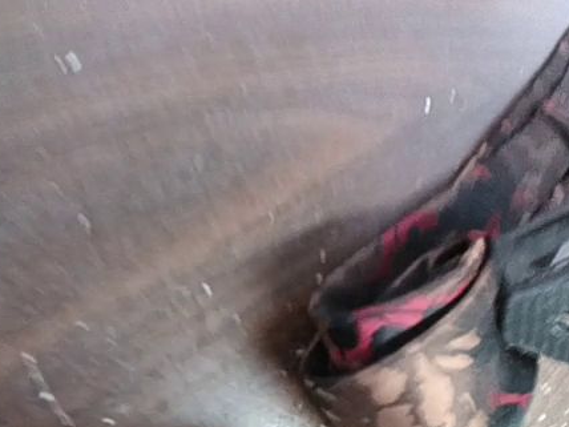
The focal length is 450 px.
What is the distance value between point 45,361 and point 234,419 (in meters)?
0.048

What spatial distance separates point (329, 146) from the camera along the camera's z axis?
0.140 m

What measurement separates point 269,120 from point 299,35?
1.60 inches

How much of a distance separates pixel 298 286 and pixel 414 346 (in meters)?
0.040

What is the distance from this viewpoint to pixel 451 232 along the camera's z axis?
0.476 feet

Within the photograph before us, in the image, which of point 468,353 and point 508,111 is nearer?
point 468,353

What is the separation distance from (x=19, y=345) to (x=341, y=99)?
122 millimetres

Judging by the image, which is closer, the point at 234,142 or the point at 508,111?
the point at 234,142

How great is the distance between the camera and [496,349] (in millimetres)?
102

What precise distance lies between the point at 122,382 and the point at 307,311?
0.052 m

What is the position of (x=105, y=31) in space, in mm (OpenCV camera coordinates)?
(-51, -54, 115)

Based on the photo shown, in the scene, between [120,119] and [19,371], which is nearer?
[19,371]

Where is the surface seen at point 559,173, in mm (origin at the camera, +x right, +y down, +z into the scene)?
(136, -22, 194)

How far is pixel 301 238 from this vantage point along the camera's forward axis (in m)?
0.125

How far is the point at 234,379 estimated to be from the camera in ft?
0.343

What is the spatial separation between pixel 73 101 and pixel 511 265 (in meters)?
0.135

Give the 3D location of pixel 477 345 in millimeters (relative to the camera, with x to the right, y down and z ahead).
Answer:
(47, 31, 97)

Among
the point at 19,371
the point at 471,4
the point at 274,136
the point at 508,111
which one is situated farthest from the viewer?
the point at 471,4

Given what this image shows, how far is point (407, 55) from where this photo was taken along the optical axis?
0.177 metres

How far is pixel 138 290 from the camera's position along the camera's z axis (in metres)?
0.100

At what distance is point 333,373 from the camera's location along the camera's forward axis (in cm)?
9.7

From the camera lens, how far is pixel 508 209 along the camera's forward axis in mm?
166

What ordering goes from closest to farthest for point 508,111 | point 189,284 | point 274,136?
point 189,284, point 274,136, point 508,111
